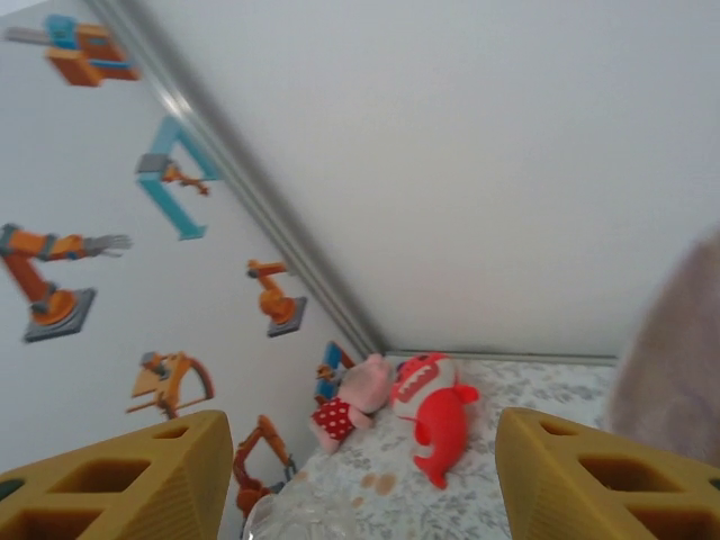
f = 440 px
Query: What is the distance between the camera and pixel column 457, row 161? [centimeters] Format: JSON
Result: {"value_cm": 63.6}
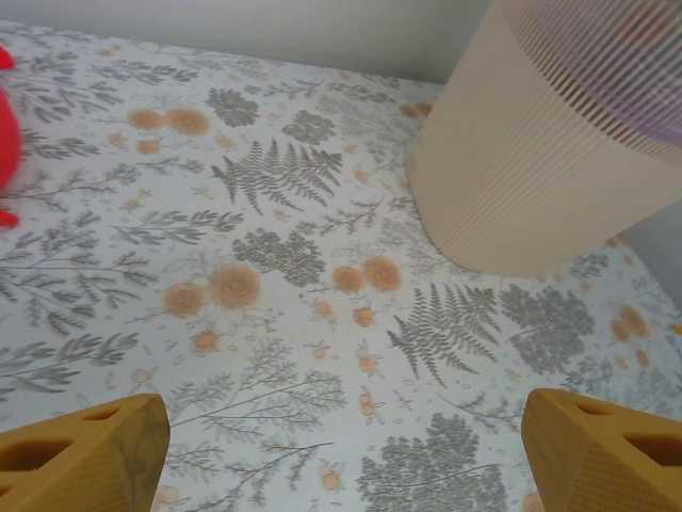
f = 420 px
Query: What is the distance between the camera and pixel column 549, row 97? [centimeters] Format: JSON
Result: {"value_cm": 31.9}
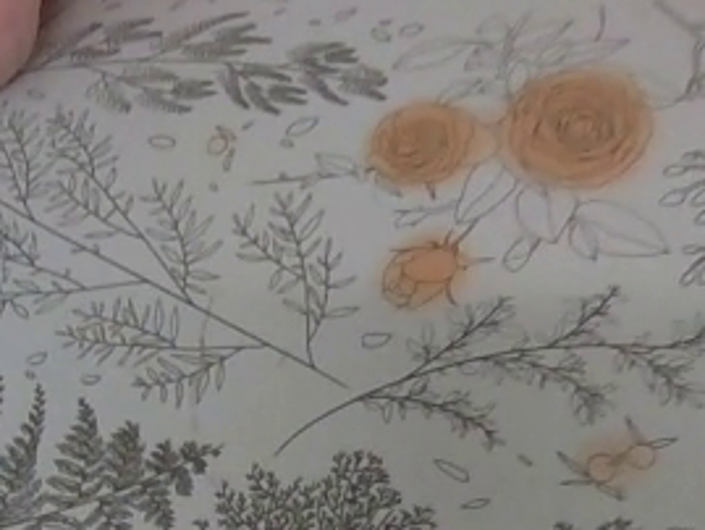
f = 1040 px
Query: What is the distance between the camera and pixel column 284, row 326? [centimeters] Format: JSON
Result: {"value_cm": 25.9}
